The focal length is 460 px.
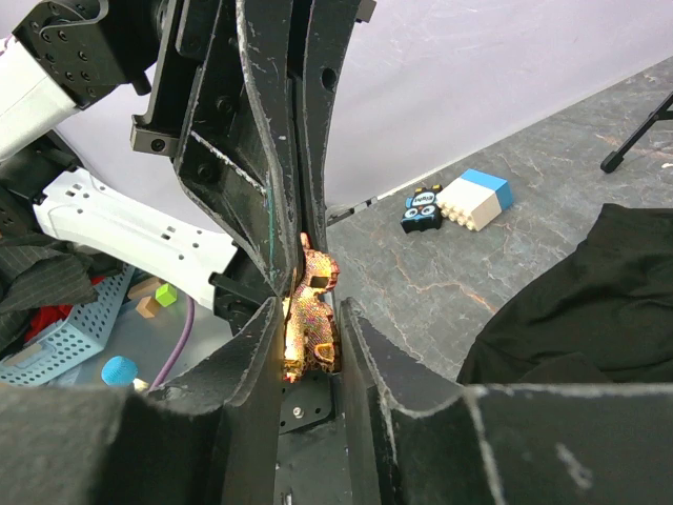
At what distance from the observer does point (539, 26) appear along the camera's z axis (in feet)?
2.064

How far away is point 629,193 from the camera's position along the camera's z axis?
1.542ft

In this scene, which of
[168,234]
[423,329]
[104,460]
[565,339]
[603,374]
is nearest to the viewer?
[104,460]

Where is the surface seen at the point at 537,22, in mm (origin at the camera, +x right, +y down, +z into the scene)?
(272, -312, 625)

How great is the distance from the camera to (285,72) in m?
0.160

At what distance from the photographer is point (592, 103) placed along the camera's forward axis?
23.71 inches

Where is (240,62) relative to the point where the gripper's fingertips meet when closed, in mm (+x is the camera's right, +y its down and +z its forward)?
(-28, -90, 22)

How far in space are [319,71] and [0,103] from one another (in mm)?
295

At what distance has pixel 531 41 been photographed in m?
0.639

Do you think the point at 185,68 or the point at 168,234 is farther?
the point at 168,234

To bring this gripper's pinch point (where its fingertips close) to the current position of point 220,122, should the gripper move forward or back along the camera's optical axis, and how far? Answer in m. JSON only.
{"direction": "forward", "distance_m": 0.034}

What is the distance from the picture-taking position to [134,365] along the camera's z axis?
63.6 centimetres

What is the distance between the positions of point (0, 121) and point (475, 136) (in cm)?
61.2

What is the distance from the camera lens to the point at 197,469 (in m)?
0.049

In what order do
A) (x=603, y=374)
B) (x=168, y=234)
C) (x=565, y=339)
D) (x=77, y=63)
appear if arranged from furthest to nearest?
1. (x=168, y=234)
2. (x=565, y=339)
3. (x=603, y=374)
4. (x=77, y=63)

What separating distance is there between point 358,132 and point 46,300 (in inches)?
20.50

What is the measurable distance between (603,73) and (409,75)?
272mm

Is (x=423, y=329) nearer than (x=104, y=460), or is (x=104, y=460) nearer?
(x=104, y=460)

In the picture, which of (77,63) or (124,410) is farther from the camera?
(77,63)

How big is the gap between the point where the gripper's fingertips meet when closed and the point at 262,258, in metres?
0.027

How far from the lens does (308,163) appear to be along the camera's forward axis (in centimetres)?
16.0

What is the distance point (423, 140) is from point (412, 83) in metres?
0.091

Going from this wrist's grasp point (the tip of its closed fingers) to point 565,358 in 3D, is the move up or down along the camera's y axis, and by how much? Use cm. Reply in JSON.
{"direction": "down", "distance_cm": 5.8}

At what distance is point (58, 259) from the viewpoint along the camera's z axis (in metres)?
0.640

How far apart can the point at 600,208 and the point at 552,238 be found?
5.6 centimetres

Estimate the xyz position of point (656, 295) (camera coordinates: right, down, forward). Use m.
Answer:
(0.254, 0.034, 0.369)

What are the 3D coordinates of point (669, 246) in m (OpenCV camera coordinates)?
(0.277, -0.005, 0.388)
